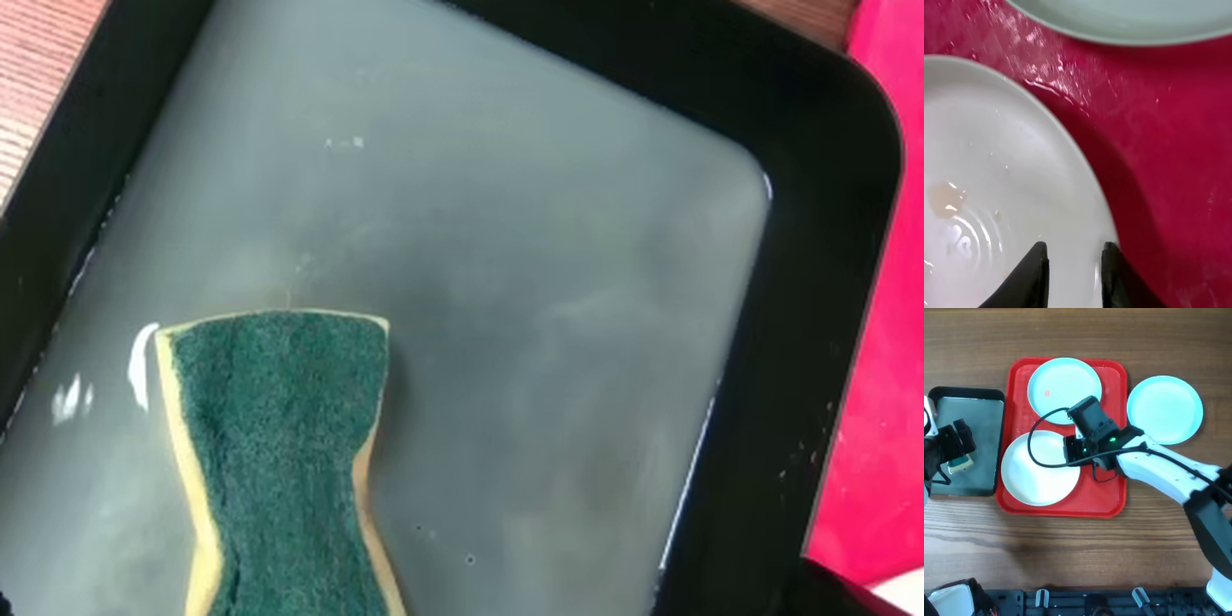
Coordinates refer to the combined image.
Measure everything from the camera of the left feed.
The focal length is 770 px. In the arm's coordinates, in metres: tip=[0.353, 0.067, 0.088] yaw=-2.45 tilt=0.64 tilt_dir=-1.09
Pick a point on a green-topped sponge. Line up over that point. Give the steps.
Green-topped sponge: pixel (286, 523)
Spot straight below the gripper: (334, 541)
Gap right in the image ≈ -0.010 m
Gap up in the image ≈ 0.004 m
Image right, in the arm's axes = (cos(yaw), sin(yaw)) = (cos(-2.45), sin(-2.45)) = (-0.770, -0.638)
Image up, in the arm's axes = (-sin(yaw), cos(yaw)) = (0.638, -0.770)
Move = gap right * image right + gap up * image up = -0.010 * (-0.770, -0.638) + 0.004 * (0.638, -0.770) = (0.010, 0.003) m
New position = tip + move = (0.353, 0.067) + (0.010, 0.003) = (0.363, 0.070) m
Distance to move = sqrt(0.010^2 + 0.003^2) = 0.010 m
Lined up already (within 0.02 m)? 0.010 < 0.02, so yes
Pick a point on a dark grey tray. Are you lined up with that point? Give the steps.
Dark grey tray: pixel (814, 332)
Spot straight below the gripper: (334, 541)
Gap right in the image ≈ 0.121 m
Gap up in the image ≈ 0.050 m
Image right, in the arm's axes = (cos(yaw), sin(yaw)) = (cos(-2.45), sin(-2.45)) = (-0.770, -0.638)
Image up, in the arm's axes = (-sin(yaw), cos(yaw)) = (0.638, -0.770)
Move = gap right * image right + gap up * image up = 0.121 * (-0.770, -0.638) + 0.050 * (0.638, -0.770) = (-0.061, -0.116) m
New position = tip + move = (0.353, 0.067) + (-0.061, -0.116) = (0.292, -0.049) m
Distance to move = sqrt((-0.061)^2 + (-0.116)^2) = 0.131 m
Lined up (within 0.02 m)? 0.131 >= 0.02, so no
